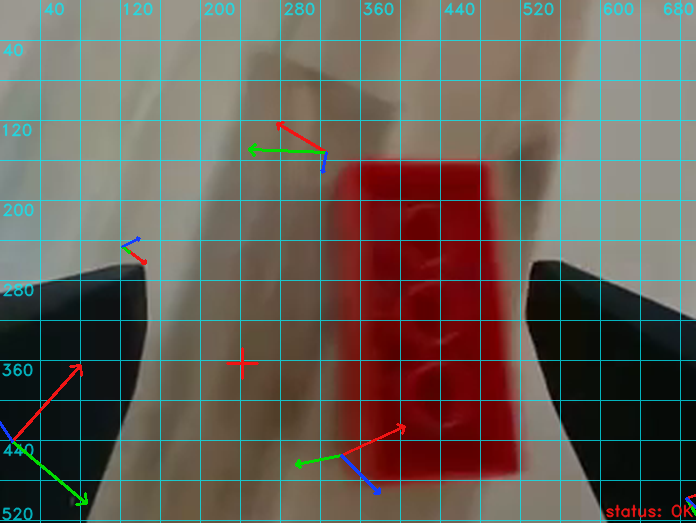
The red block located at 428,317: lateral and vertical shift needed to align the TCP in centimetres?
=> 2.2 right, then 2.4 down
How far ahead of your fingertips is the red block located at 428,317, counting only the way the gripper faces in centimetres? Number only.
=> 3.3
